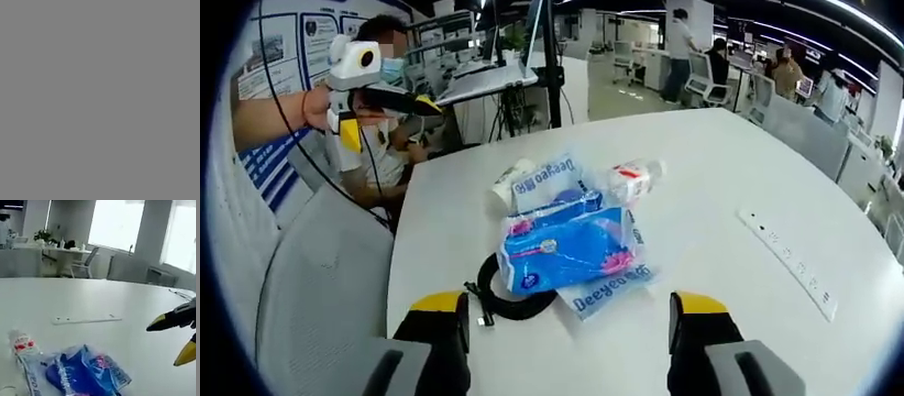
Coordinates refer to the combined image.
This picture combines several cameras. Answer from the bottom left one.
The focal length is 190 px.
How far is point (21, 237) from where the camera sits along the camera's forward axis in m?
4.16

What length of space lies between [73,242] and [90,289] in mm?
3113

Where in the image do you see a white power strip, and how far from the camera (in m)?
(87, 318), 0.699 m

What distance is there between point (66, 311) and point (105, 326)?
16.4cm

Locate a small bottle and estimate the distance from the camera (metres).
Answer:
(25,344), 0.372 metres

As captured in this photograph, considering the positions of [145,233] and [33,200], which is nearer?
[145,233]

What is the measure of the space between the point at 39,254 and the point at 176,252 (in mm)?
2332

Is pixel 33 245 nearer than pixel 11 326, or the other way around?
pixel 11 326

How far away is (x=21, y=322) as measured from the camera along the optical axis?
22.53 inches

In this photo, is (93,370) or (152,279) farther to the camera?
(152,279)

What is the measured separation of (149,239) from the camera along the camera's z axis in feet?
10.61

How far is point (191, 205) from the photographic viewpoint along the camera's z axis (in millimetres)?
2515

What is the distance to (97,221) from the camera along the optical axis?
15.158ft

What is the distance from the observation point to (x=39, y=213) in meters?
5.47

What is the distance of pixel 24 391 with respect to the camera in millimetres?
264

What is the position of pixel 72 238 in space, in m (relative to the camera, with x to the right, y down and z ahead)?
(-0.735, -1.844, 5.606)

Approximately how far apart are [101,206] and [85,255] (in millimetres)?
1623

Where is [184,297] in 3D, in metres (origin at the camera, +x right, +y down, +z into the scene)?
(0.783, -0.034, 1.602)

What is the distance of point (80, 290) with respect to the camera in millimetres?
1033

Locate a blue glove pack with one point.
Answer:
[79,376]
